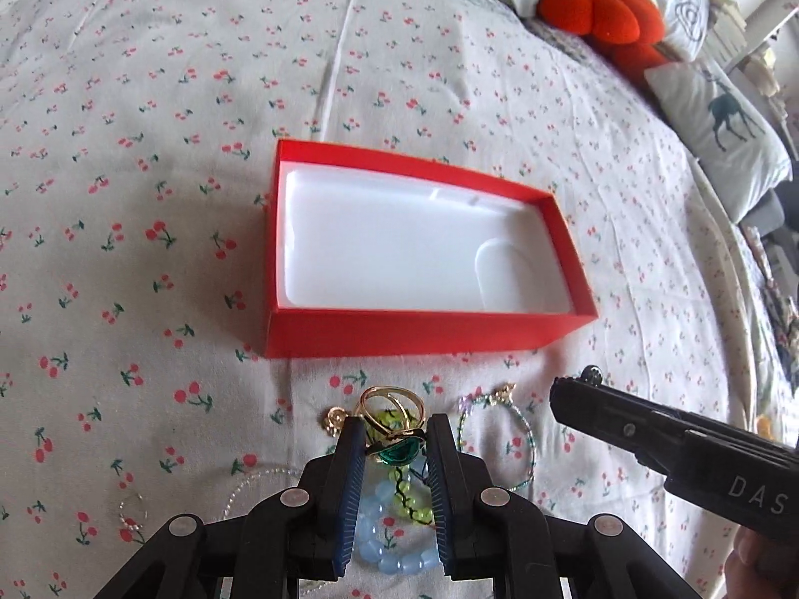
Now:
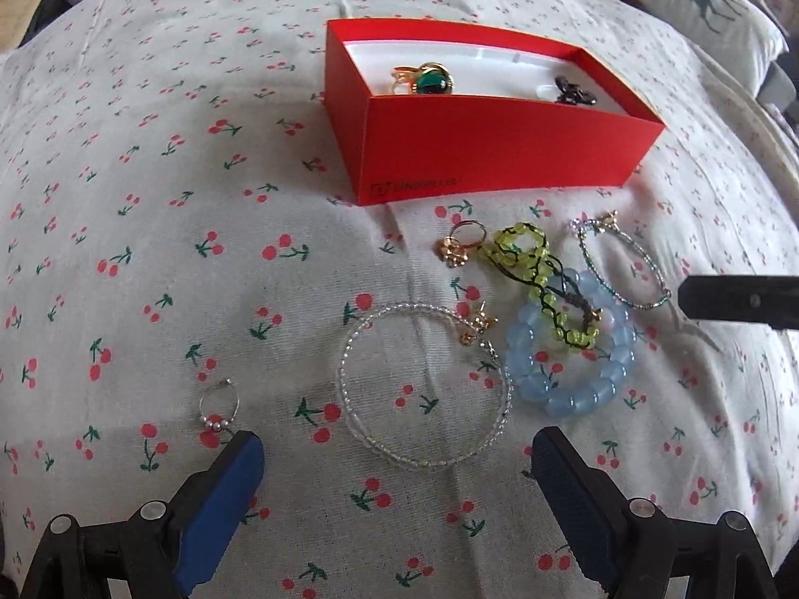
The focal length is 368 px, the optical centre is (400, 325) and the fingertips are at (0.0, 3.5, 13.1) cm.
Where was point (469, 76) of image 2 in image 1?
[415, 221]
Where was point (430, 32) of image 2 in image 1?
[386, 164]
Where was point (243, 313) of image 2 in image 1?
[155, 446]
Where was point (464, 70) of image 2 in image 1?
[412, 211]
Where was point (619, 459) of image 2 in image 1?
out of view
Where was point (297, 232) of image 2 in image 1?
[204, 382]
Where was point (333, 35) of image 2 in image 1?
[278, 157]
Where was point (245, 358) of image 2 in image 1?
[155, 482]
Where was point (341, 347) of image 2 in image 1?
[228, 494]
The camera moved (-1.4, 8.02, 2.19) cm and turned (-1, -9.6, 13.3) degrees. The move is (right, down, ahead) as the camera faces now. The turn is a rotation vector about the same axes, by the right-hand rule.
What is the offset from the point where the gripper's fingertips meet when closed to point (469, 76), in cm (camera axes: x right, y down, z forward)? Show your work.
Same point in image 1: (415, 221)
Lens distortion: too large to triangulate
Estimated depth ≈ 16.5 cm
Right of the camera ≈ 3.8 cm
Down from the camera ≈ -13.6 cm
Offset = (right, down, depth) − fingertips = (3.8, -13.6, 16.5) − (0.0, 3.5, 13.1) = (3.8, -17.1, 3.4) cm
Is that point where the fingertips would close? no
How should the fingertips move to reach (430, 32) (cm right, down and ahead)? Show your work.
Same point in image 1: (386, 164)
Lens distortion: too large to triangulate
Estimated depth ≈ 16.1 cm
Right of the camera ≈ 1.7 cm
Down from the camera ≈ -16.8 cm
Offset = (right, down, depth) − fingertips = (1.7, -16.8, 16.1) − (0.0, 3.5, 13.1) = (1.7, -20.3, 3.0) cm
Is that point where the fingertips would close? no
